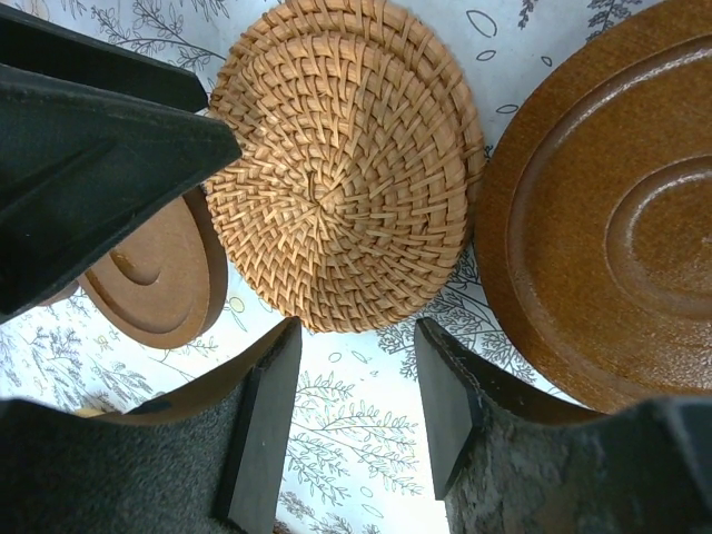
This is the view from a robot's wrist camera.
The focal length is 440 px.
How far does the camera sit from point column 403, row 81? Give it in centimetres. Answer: It's about 12.0 cm away.
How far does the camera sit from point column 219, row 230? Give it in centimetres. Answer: It's about 16.9 cm away.
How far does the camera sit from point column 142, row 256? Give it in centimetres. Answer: It's about 21.1 cm away.
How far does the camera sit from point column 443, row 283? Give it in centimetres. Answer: It's about 13.4 cm away.
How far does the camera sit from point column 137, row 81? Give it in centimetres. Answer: It's about 14.3 cm away.
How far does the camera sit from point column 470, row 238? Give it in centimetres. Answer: It's about 13.5 cm away.
